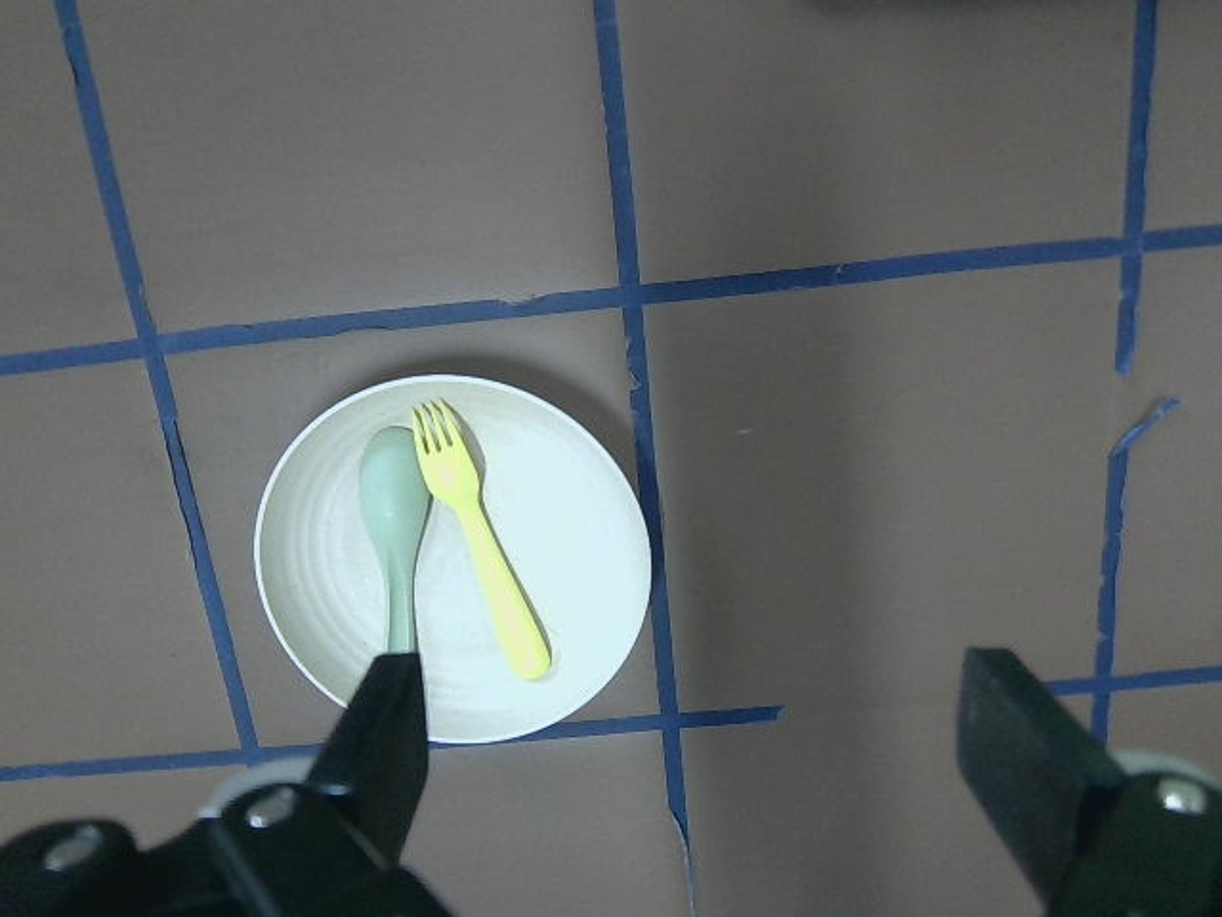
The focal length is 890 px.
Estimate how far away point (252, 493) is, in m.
0.47
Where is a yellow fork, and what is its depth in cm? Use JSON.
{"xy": [480, 554], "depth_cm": 46.0}
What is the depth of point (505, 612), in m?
0.47
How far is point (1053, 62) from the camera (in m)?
0.40
